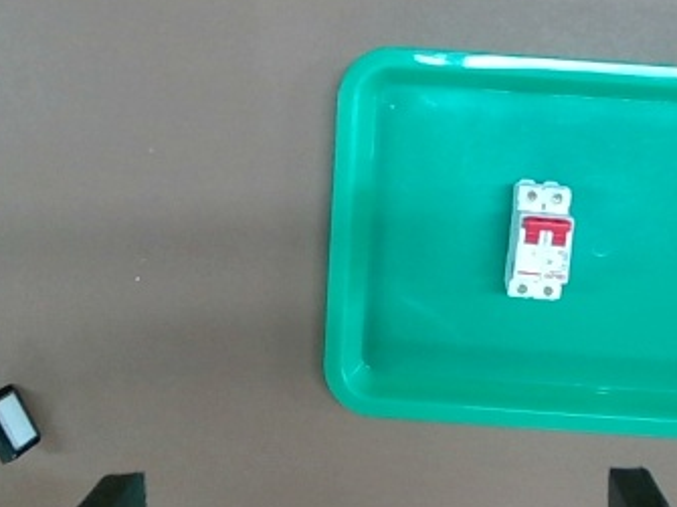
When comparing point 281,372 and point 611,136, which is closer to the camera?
point 611,136

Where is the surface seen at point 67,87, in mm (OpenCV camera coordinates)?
(-197, -122, 591)

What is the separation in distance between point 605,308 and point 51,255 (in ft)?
1.363

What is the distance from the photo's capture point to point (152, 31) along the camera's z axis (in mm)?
575

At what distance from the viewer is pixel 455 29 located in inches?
21.40

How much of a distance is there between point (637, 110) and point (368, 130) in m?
0.193

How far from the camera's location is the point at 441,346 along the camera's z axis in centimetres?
58.5

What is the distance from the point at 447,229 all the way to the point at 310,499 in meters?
0.236

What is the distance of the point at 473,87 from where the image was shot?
548mm

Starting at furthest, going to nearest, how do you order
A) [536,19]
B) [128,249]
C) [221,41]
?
[128,249] > [221,41] > [536,19]

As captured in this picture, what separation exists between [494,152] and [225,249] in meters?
0.211

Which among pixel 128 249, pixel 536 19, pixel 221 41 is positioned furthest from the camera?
pixel 128 249

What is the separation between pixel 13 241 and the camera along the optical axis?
0.617m

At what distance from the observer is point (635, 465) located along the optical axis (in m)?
0.580

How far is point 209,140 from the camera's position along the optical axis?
583 millimetres

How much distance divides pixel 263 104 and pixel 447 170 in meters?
0.142

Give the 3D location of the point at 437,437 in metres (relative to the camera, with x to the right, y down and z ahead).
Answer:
(0.076, 0.139, 0.598)

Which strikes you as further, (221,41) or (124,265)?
(124,265)

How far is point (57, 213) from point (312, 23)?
0.779ft

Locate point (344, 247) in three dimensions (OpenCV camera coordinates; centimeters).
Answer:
(0.6, -0.5, 56.2)

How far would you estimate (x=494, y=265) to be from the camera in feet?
1.871

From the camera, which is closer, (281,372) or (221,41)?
(221,41)

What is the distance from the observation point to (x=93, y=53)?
583mm
